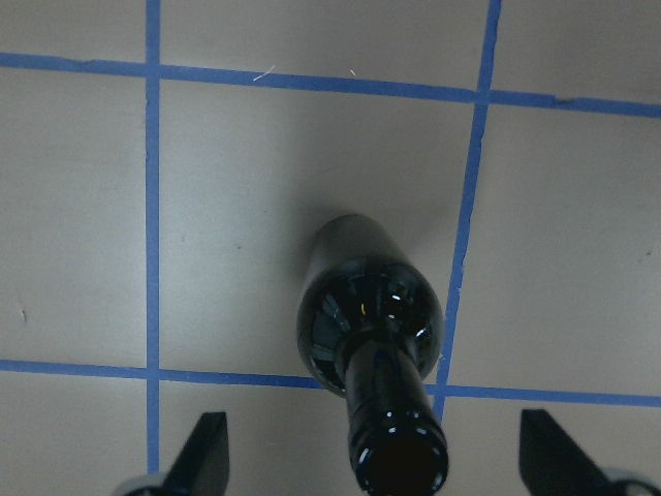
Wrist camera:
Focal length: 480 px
- What distance separates point (491, 183) from the camera?
- 368 mm
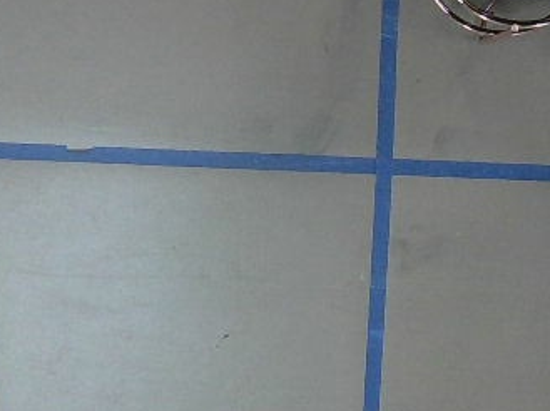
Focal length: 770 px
- What distance separates point (40, 388) from the camera?
- 509 mm
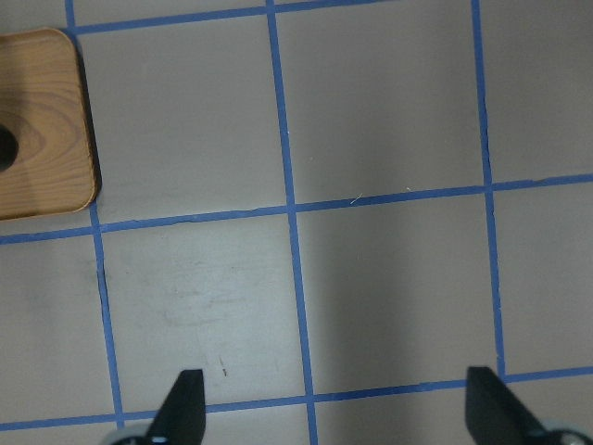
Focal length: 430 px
- What distance separates point (287, 44) from the camera?
- 514 mm
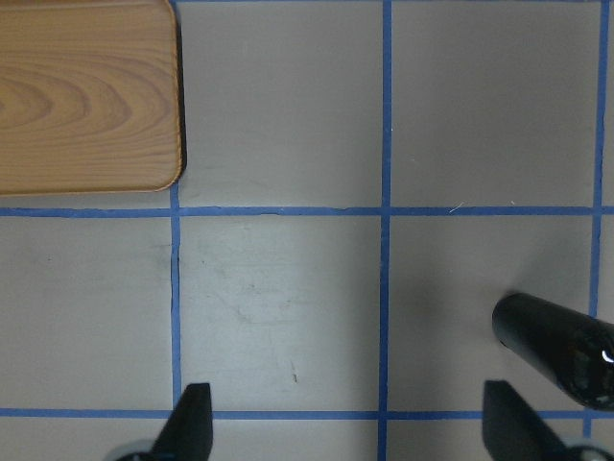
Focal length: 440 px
- What distance separates point (553, 127) from the camera?
- 502 mm
